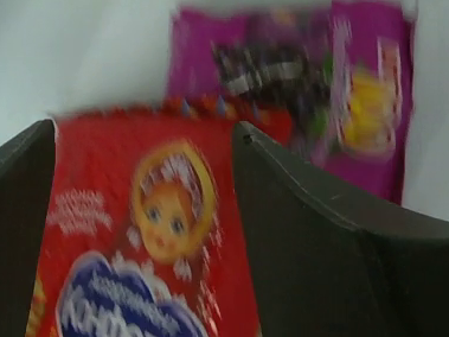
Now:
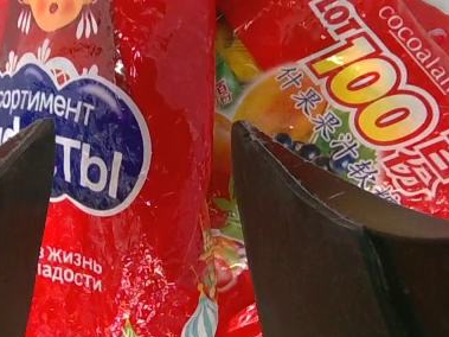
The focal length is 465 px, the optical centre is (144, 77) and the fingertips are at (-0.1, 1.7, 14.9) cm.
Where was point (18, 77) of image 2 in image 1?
[122, 275]
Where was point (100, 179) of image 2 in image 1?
out of view
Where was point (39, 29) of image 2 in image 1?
[145, 249]
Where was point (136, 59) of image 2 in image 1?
[216, 315]
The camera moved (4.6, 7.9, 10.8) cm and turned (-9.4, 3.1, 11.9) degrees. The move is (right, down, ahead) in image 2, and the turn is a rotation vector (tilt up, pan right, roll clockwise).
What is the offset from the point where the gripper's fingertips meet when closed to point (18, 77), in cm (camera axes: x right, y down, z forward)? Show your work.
Same point in image 1: (122, 275)
Lens distortion: small
Without the rotation = (122, 275) rotated by (9.4, -3.1, -11.9) degrees = (130, 194)
Disparity in y = 194 - 77 = 117 px
Pixels from centre = 194 - 77 = 117 px
Depth = (focal length · move down - pixels from centre · move ahead) / disparity = (465 · 7.9 - 117 · 10.8) / 117 = (3673.5 - 1263.6) / 117 = 2409.9 / 117 = 20.6 cm
Right of the camera = (x - centre x) · depth / focal length = (18 - 144) · 20.6 / 465 = -5.6 cm
Down from the camera = (y - centre y) · depth / focal length = (77 - 77) · 20.6 / 465 = 0.0 cm
Offset = (right, down, depth) - fingertips = (-5.6, 0.0, 20.6) - (-0.1, 1.7, 14.9) = (-5.5, -1.7, 5.7) cm
Between the fingers? no
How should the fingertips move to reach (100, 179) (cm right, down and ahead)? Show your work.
Same point in image 1: out of view, so can't triangulate
Depth ≈ 17.8 cm
Right of the camera = (x - centre x) · depth / focal length = (100 - 144) · 17.8 / 465 = -1.7 cm
Down from the camera = (y - centre y) · depth / focal length = (179 - 77) · 17.8 / 465 = 3.9 cm
Offset = (right, down, depth) - fingertips = (-1.7, 3.9, 17.8) - (-0.1, 1.7, 14.9) = (-1.6, 2.2, 2.9) cm
Between the fingers? no
